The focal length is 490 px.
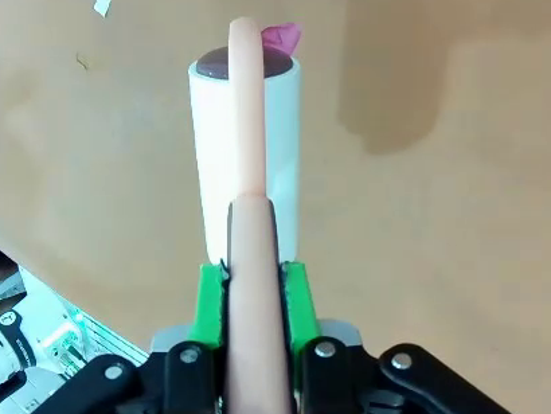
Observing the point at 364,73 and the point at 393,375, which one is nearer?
the point at 393,375

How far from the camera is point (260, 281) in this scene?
0.444 feet

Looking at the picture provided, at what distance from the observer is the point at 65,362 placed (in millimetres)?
909

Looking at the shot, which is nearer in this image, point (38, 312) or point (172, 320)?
point (172, 320)

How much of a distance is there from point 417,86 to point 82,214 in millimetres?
419

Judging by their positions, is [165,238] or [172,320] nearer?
[165,238]

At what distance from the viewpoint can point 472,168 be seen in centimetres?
26.7

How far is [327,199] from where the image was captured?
0.335 metres

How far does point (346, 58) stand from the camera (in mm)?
283

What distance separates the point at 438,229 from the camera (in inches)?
11.67

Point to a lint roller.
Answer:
[246,155]

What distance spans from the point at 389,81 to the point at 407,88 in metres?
0.012

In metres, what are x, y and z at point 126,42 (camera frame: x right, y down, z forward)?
(-0.125, -0.138, 0.381)

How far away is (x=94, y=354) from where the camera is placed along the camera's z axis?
92.1 centimetres

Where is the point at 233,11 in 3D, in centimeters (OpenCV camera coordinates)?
(-2.8, -13.2, 31.1)

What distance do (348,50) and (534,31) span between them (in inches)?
4.35

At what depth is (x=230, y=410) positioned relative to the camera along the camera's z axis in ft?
0.342

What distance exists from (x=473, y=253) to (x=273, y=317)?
0.674ft

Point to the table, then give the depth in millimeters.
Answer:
(531,202), 254 millimeters
